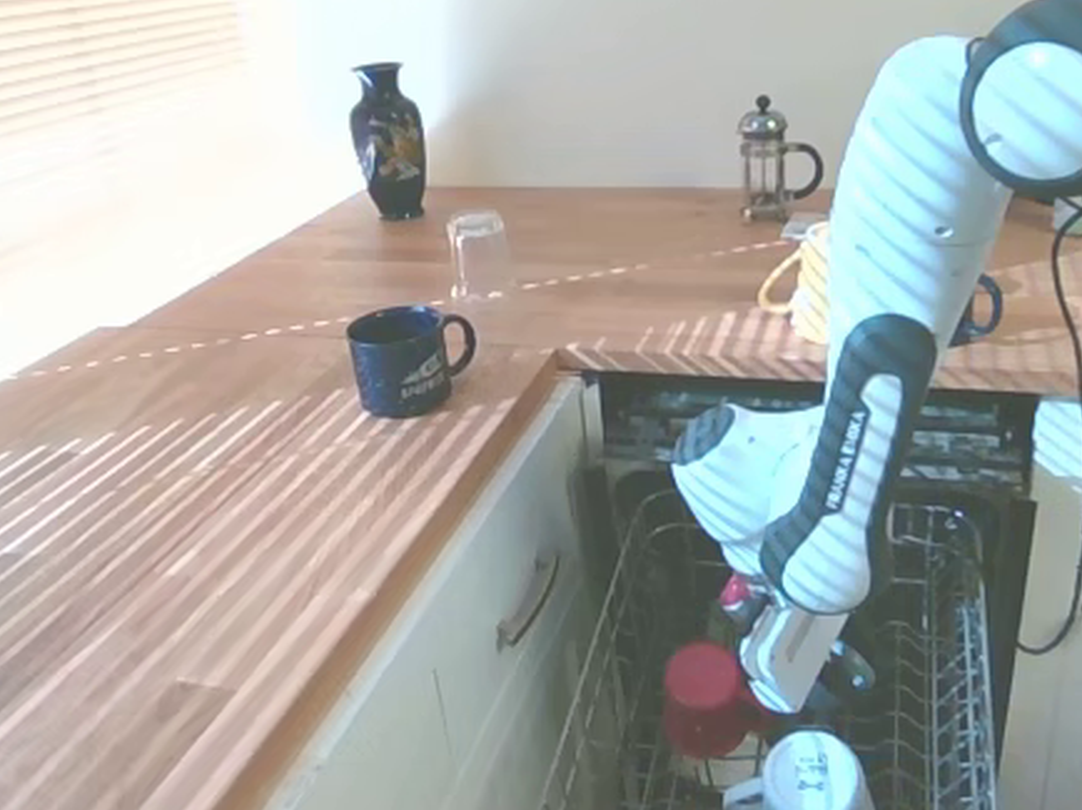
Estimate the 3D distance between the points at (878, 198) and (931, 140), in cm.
5.2
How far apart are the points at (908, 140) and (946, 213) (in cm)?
5.2
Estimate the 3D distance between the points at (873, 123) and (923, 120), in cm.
4.0
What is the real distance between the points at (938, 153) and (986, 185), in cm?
3.9
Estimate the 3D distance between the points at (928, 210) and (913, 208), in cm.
0.9
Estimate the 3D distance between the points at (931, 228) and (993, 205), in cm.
4.2
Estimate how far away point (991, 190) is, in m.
0.63
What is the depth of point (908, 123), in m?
0.62
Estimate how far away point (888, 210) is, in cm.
64.4
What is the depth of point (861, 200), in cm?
66.0
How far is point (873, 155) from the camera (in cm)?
64.3
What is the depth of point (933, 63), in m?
0.61
